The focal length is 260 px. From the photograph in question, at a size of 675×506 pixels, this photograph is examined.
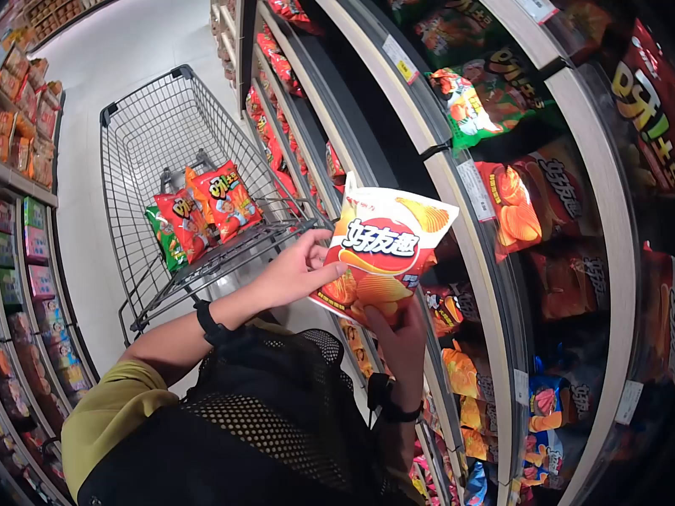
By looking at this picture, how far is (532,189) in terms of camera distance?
0.30m

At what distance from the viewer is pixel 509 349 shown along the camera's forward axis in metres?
0.38

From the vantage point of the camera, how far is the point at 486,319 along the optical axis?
38.3 cm

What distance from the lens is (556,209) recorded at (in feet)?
0.93

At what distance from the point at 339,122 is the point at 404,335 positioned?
0.52 metres

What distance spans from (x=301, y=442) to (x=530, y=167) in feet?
1.54

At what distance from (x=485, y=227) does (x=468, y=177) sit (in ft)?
0.28

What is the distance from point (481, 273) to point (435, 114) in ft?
0.88

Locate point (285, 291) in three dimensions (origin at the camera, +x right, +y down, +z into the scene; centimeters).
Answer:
(-6.7, 5.1, 33.1)

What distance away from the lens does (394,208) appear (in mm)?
328

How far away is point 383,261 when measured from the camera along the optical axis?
1.078 ft

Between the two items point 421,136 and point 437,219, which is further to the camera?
point 421,136

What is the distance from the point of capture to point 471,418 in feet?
1.95

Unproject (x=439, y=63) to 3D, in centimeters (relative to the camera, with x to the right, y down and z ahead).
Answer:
(19.7, -35.2, 36.4)

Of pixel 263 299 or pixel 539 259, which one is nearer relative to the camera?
pixel 263 299

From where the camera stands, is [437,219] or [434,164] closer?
[437,219]

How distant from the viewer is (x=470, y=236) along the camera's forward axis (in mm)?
367

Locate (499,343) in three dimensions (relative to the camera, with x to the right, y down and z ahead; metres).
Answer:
(0.284, 0.158, 0.370)

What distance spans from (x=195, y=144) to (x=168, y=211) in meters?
0.40

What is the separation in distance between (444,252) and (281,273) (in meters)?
0.45

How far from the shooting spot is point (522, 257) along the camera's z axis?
403 mm
